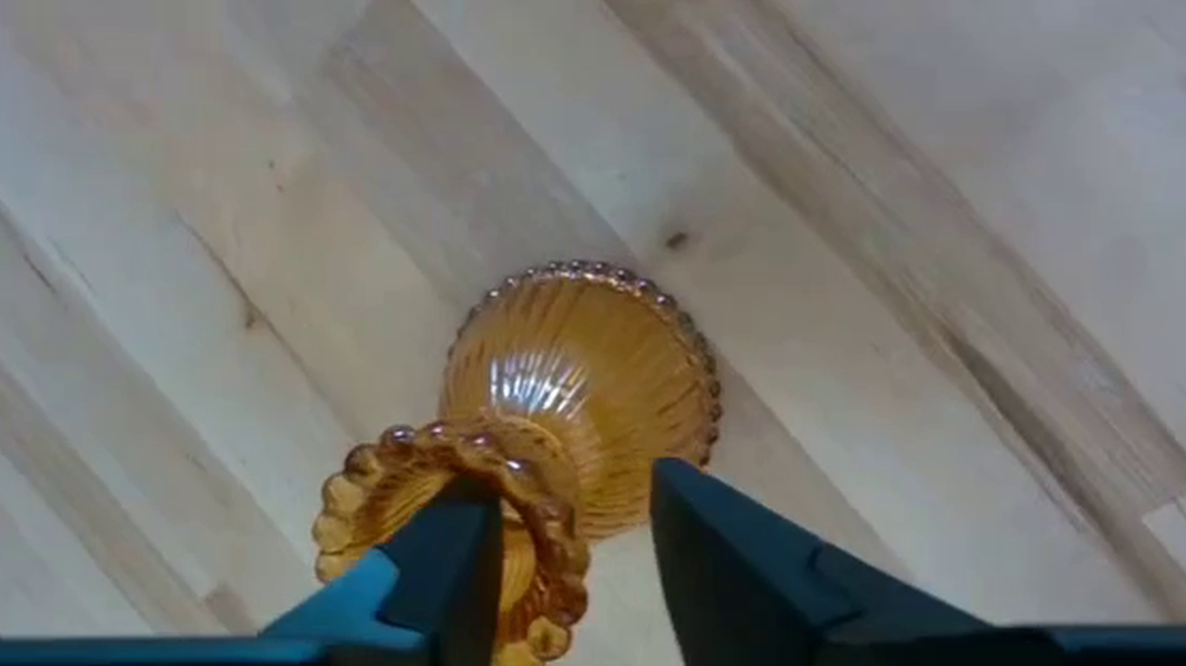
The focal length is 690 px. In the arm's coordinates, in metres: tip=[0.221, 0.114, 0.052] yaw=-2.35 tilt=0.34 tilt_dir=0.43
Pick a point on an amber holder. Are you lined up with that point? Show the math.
Amber holder: at (583, 390)
Going straight down, the gripper lands at: (591, 494)
Gap right in the picture ≈ -0.008 m
Gap up in the picture ≈ 0.011 m
Picture right, in the arm's axes = (cos(yaw), sin(yaw)) = (cos(-2.35), sin(-2.35)) = (-0.703, -0.711)
Picture up, in the arm's axes = (-sin(yaw), cos(yaw)) = (0.711, -0.703)
Move = gap right * picture right + gap up * picture up = -0.008 * (-0.703, -0.711) + 0.011 * (0.711, -0.703) = (0.013, -0.002) m
New position = tip + move = (0.221, 0.114) + (0.013, -0.002) = (0.234, 0.112) m
Distance to move = sqrt(0.013^2 + (-0.002)^2) = 0.013 m
Lined up (within 0.02 m)? 0.013 < 0.02, so yes
